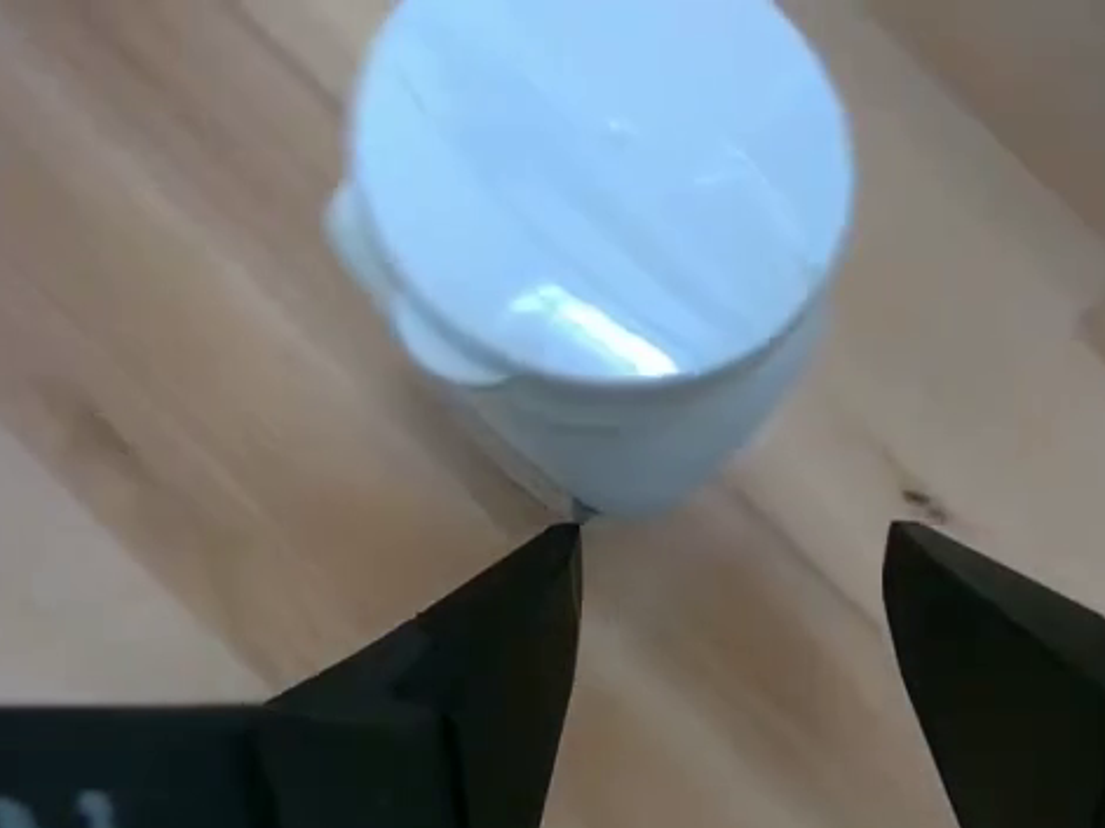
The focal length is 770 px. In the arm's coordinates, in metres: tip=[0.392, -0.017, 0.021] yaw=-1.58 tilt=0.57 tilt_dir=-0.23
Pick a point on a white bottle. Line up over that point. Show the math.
White bottle: pixel (592, 207)
Going straight down, the gripper lands at: (696, 562)
Gap right in the image: about -0.023 m
Gap up in the image: about 0.030 m
Image right, in the arm's axes = (cos(yaw), sin(yaw)) = (cos(-1.58), sin(-1.58)) = (-0.009, -1.000)
Image up, in the arm's axes = (-sin(yaw), cos(yaw)) = (1.000, -0.009)
Move = gap right * image right + gap up * image up = -0.023 * (-0.009, -1.000) + 0.030 * (1.000, -0.009) = (0.030, 0.023) m
Target = tip + move = (0.392, -0.017) + (0.030, 0.023) = (0.422, 0.006) m
Distance to move = sqrt(0.030^2 + 0.023^2) = 0.038 m
Lined up to begin with (within 0.02 m)? 0.038 >= 0.02, so no
